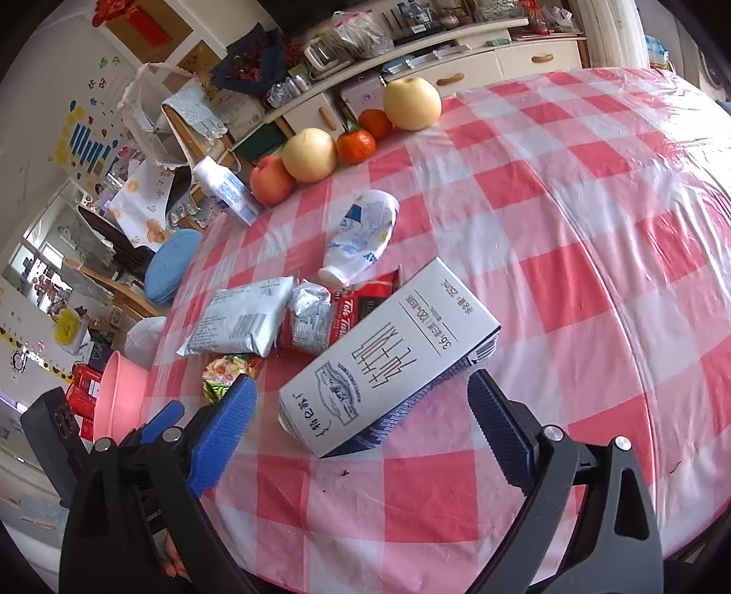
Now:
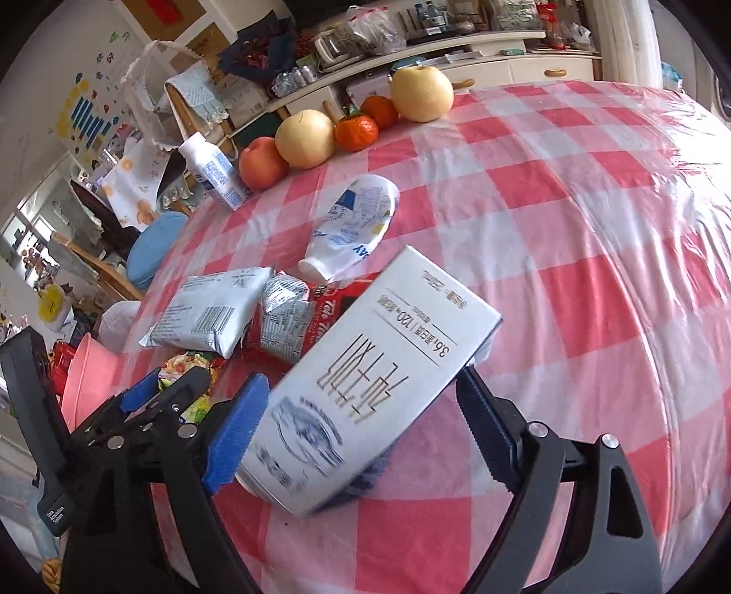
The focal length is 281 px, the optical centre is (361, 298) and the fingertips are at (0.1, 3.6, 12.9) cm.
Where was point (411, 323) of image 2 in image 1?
[426, 319]
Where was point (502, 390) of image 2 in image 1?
[492, 368]
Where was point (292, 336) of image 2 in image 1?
[320, 333]
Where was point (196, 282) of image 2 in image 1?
[225, 294]
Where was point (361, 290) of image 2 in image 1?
[374, 290]
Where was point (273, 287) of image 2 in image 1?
[299, 294]
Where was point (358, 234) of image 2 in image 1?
[367, 243]
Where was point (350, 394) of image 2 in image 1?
[373, 365]
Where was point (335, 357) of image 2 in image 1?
[366, 338]
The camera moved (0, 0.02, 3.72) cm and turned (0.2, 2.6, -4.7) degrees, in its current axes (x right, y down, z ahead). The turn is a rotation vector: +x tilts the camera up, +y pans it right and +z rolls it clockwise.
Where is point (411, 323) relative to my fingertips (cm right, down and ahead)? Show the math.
In image 1: (426, 319)
Lens distortion: small
Corrected for the turn = (426, 319) rotated by (-0.2, -2.6, 4.7) degrees = (411, 324)
Disparity in y = 324 - 323 = 1 px, too small to triangulate
Depth by eye ≈ 11.2 cm
Right of the camera = (x - centre x) · depth / focal length = (411 - 361) · 11.2 / 281 = 2.0 cm
Down from the camera = (y - centre y) · depth / focal length = (323 - 298) · 11.2 / 281 = 1.0 cm
From the fingertips = (right, down, depth) - fingertips = (2.0, 1.0, 11.2) - (0.1, 3.6, 12.9) = (1.9, -2.6, -1.7) cm
Between the fingers? no
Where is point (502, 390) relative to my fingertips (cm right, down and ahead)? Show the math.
In image 1: (492, 368)
Lens distortion: too large to triangulate
Depth by eye ≈ 11.7 cm
Right of the camera ≈ 6.8 cm
Down from the camera ≈ 4.4 cm
From the fingertips = (right, down, depth) - fingertips = (6.8, 4.4, 11.7) - (0.1, 3.6, 12.9) = (6.7, 0.8, -1.2) cm
Between the fingers? no
